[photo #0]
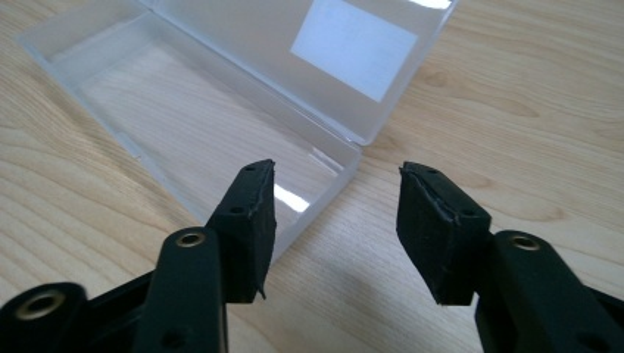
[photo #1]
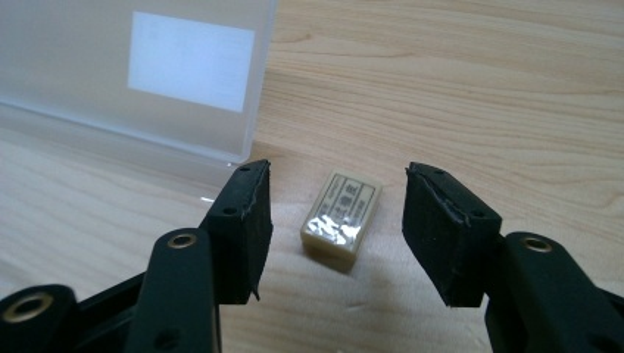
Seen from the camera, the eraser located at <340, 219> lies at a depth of 123mm.
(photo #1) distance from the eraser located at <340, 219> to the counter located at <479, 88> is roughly 119mm
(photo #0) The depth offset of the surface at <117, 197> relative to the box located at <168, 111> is -27mm.
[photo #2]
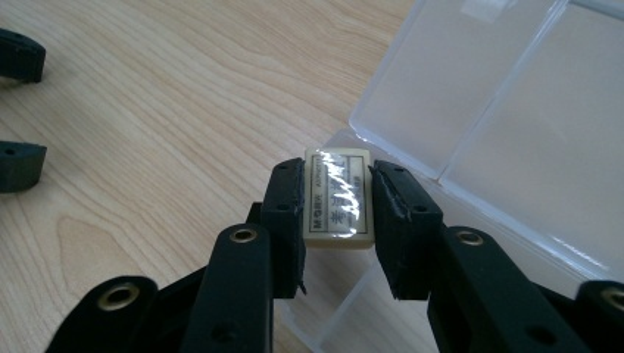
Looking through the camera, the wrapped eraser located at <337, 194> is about 97mm away.
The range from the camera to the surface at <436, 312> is 73mm.
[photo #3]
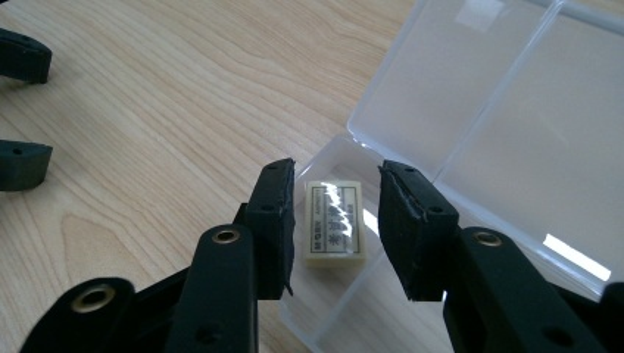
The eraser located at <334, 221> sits 124mm from the camera.
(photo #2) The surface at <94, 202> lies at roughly 139mm from the camera.
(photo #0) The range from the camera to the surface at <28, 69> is 204mm.
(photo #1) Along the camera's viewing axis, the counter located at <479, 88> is 179mm out.
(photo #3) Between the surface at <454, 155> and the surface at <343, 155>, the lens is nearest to the surface at <454, 155>.
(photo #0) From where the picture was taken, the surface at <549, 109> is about 180mm away.
